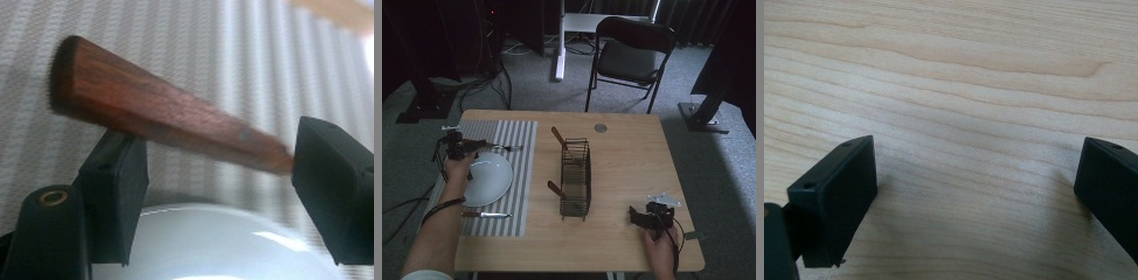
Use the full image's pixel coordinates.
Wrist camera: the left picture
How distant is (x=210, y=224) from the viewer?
0.128 metres

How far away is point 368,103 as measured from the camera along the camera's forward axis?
0.242 metres

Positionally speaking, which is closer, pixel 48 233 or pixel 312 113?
pixel 48 233

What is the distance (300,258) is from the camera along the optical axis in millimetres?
141

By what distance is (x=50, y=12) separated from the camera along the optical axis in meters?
0.148

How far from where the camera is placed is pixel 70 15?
15.2cm

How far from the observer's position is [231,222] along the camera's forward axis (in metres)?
0.132

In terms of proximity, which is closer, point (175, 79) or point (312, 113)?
point (175, 79)

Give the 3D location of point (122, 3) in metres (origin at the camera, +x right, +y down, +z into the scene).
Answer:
(-0.034, -0.072, 0.169)

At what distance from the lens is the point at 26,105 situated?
0.422 feet

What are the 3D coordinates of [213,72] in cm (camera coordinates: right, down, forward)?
(1.5, -3.8, 18.1)

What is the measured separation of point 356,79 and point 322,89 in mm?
47

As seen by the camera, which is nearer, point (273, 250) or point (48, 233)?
point (48, 233)

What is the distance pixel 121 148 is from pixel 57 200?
20mm

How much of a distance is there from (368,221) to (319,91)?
0.527ft

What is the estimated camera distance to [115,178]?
71 millimetres

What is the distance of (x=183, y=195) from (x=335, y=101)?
0.141 metres
